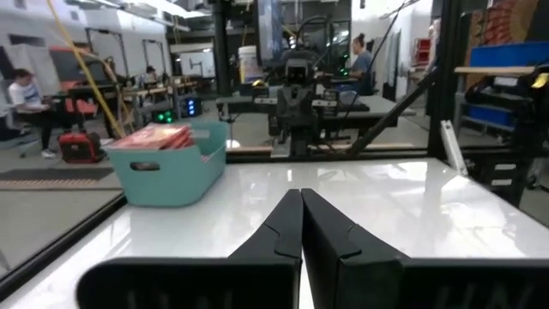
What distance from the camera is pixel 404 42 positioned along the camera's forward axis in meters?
4.246

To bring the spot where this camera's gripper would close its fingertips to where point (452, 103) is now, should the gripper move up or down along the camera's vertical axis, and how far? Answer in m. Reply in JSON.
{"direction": "up", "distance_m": 0.154}

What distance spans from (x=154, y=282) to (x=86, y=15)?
560.7cm

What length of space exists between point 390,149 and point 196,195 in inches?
21.24

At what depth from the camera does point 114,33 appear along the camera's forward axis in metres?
4.454

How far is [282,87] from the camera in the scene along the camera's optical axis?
1.878 ft

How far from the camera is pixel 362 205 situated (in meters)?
0.512

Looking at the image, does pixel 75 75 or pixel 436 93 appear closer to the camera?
pixel 436 93

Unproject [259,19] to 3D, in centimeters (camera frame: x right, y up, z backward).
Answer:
(-6.9, 55.3, -110.9)

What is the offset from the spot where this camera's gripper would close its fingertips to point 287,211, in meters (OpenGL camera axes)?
(-0.007, 0.003, 0.026)

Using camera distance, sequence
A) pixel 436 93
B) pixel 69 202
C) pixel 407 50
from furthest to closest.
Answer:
pixel 407 50 → pixel 69 202 → pixel 436 93

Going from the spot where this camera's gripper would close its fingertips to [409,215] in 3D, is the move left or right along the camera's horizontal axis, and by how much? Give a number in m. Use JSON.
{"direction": "right", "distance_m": 0.216}

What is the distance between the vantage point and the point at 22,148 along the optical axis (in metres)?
4.168

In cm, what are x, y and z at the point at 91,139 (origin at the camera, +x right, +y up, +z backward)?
(-243.5, 23.5, -362.0)

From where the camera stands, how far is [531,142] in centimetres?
71.5

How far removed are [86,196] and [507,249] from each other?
313.1 cm

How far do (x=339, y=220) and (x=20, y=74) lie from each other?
16.290ft

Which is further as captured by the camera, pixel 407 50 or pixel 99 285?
pixel 407 50

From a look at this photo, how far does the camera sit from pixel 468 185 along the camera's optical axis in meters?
0.566

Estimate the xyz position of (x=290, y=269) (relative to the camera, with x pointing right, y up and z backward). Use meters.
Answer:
(0.002, -0.015, -0.036)

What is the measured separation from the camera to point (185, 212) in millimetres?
522

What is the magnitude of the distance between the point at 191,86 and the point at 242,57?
3731 millimetres

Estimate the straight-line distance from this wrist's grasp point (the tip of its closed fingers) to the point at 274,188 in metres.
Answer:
0.497

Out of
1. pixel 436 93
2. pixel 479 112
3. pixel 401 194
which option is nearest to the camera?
pixel 401 194

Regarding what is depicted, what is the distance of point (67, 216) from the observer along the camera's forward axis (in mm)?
2284

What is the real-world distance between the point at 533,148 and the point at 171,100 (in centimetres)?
451.4

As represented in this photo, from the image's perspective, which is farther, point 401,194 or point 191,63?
point 191,63
